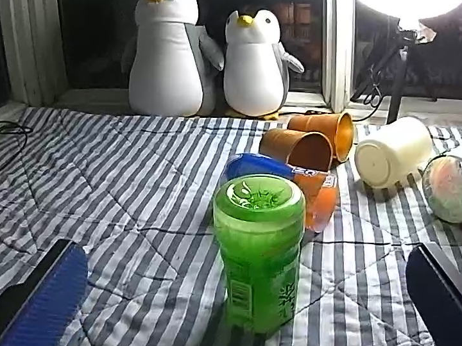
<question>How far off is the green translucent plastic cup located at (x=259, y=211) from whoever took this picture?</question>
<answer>Approx. 26.8 centimeters</answer>
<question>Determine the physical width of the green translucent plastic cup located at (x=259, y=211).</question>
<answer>Approx. 5.8 centimeters</answer>
